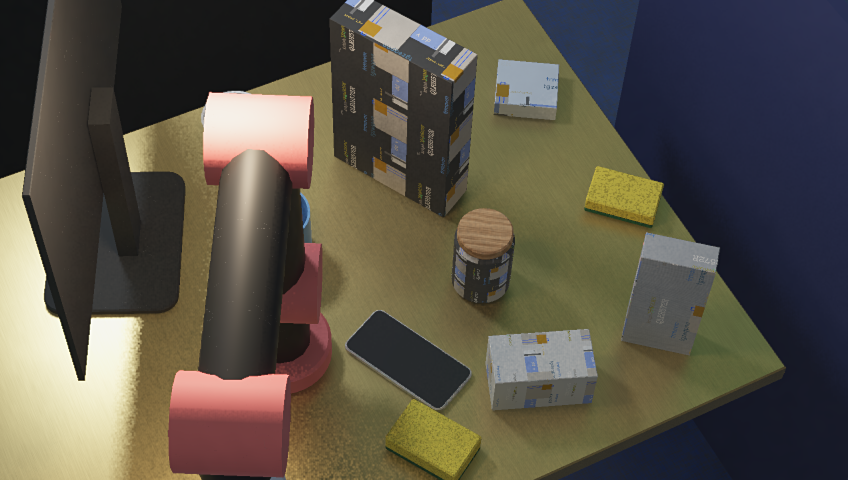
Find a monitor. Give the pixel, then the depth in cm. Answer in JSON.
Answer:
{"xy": [87, 170], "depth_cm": 183.8}

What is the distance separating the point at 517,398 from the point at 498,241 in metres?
0.193

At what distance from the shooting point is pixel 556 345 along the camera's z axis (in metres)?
1.931

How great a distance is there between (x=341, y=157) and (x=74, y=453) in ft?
1.771

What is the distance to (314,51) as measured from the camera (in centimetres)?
269.7

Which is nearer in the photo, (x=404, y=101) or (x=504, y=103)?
(x=404, y=101)

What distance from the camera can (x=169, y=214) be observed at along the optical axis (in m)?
2.097

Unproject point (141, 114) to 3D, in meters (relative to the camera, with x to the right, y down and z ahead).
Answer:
(-0.462, -0.205, 2.617)

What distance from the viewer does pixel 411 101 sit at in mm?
1967

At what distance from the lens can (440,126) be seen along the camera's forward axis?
1969mm

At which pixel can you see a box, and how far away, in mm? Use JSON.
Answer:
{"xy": [540, 369], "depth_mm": 1912}

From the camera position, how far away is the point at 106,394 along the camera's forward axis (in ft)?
6.409

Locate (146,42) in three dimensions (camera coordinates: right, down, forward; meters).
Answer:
(-0.432, -0.308, 2.491)

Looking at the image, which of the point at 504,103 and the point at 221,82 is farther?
the point at 221,82

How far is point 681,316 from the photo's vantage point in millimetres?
1940

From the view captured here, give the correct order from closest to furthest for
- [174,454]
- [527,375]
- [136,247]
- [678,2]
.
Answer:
[174,454] < [527,375] < [136,247] < [678,2]

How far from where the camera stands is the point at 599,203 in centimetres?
210.7

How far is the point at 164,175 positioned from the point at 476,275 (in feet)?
1.495

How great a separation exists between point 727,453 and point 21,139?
1.335 metres
